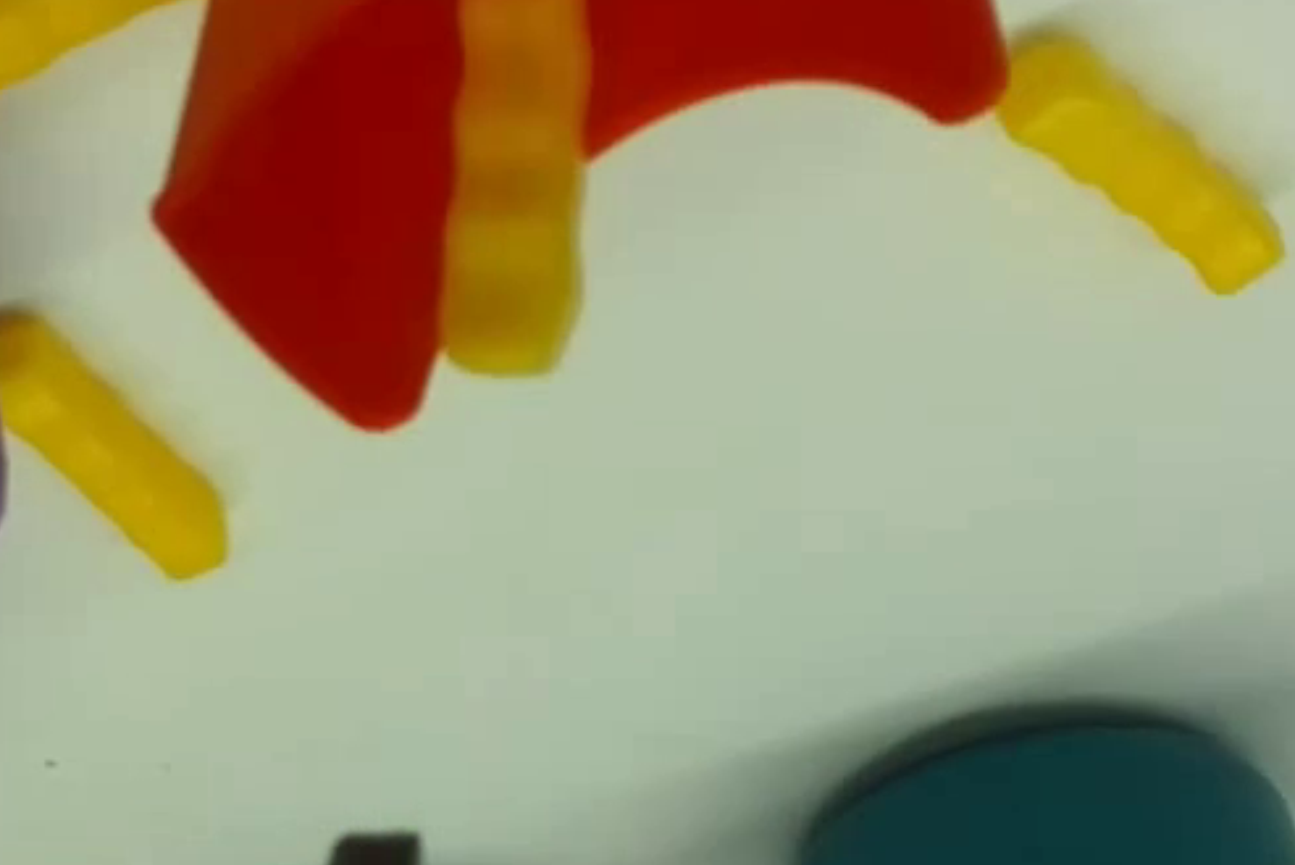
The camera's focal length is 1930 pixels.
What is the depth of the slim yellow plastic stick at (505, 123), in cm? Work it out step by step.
Real size ≈ 1.2 cm
Edges: (455, 121), (581, 127)
Size in the image = √((581 − 455)² + (127 − 121)²) = 126 px
Depth = focal length × real size ÷ size in the image = 1930 × 1.2 ÷ 126 = 18.4 cm
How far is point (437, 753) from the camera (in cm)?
37.9
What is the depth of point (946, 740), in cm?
39.4
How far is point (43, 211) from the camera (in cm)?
26.5
